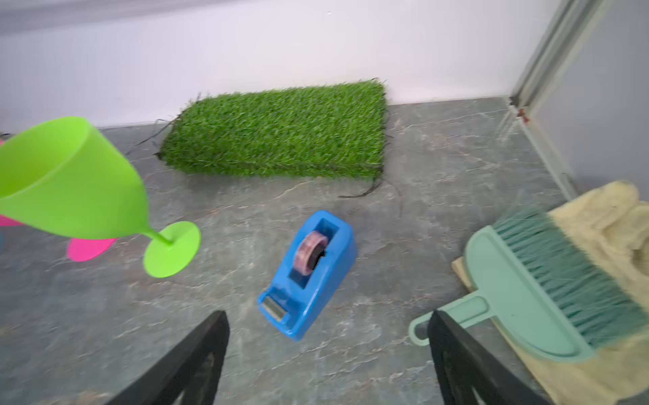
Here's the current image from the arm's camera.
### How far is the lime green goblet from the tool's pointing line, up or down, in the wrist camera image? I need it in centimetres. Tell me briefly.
Move 1.6 centimeters up.

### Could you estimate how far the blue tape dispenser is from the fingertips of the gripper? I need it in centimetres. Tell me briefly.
About 13.3 centimeters.

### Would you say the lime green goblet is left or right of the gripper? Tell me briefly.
left

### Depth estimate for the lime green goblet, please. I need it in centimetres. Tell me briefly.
Close to 17.0 centimeters.

